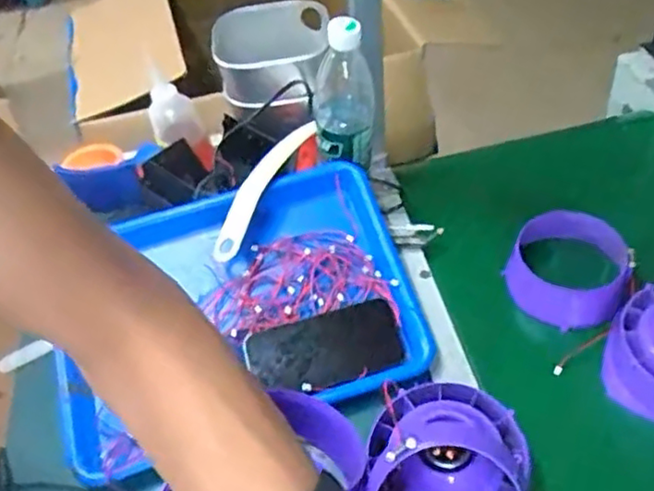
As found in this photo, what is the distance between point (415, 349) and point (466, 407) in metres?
0.092

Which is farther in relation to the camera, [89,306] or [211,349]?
[211,349]

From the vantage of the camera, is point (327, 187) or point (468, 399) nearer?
point (468, 399)

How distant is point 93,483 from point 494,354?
1.828ft

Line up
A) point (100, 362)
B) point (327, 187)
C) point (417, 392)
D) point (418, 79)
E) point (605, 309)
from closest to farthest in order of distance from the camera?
point (100, 362), point (417, 392), point (605, 309), point (327, 187), point (418, 79)

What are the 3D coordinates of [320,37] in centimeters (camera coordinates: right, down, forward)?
(-0.7, -27.8, 87.1)

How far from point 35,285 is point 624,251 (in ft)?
1.947

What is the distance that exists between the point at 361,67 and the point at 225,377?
0.452 meters

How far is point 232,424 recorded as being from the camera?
31.2 centimetres

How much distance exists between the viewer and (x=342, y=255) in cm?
68.0

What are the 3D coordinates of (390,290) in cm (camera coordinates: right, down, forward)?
(6.4, 4.5, 64.8)

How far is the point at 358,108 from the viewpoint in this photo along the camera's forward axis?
0.725m

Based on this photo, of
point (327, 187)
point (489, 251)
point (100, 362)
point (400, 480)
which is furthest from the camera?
point (489, 251)

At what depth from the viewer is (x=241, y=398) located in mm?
321

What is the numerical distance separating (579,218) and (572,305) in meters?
0.107

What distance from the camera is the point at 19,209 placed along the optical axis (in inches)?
10.31

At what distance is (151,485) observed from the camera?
582 mm

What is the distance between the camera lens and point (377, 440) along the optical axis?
540 mm

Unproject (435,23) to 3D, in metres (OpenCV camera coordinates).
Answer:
(0.181, -0.369, 1.061)

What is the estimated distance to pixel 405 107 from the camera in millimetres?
1116

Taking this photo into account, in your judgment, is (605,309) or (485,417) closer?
(485,417)

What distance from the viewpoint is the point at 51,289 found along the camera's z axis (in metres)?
0.285

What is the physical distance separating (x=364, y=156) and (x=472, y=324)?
1.084 ft
